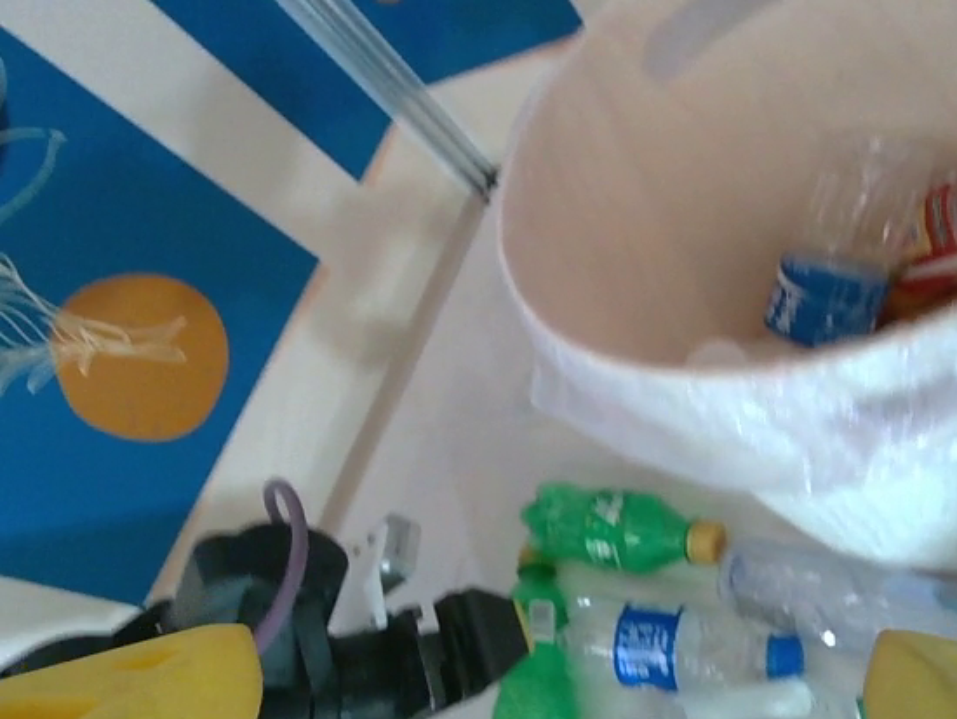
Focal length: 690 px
Which way should the blue label at <644, 631> be pushed to move it toward the nearest side edge of the photo, left or right? Answer: right
Would a rule saying the gripper must be to the right of the blue label at <644, 631>, in the camera's view, be satisfied? Answer: no
Would a gripper starting at the left edge of the image have more or less risk of hitting the white bin at <945, 443> than one at the right edge? Answer: less
Gust hitting the white bin at <945, 443> on its centre-facing side: would it move left or right in the photo? Answer: right
